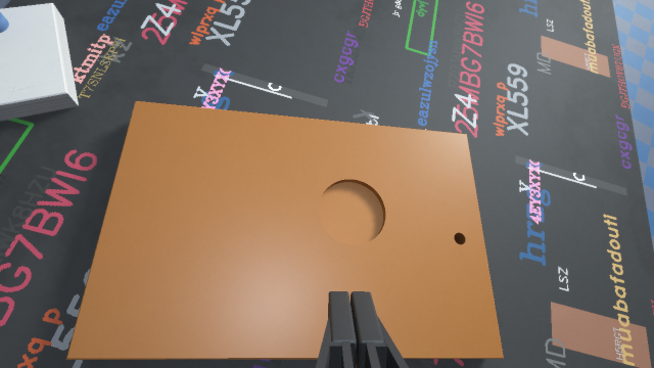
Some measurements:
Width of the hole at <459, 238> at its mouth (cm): 0.6 centimeters
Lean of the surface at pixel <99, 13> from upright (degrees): 90 degrees
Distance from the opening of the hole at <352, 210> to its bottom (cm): 0.4 centimeters
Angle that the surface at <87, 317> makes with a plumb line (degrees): 90 degrees
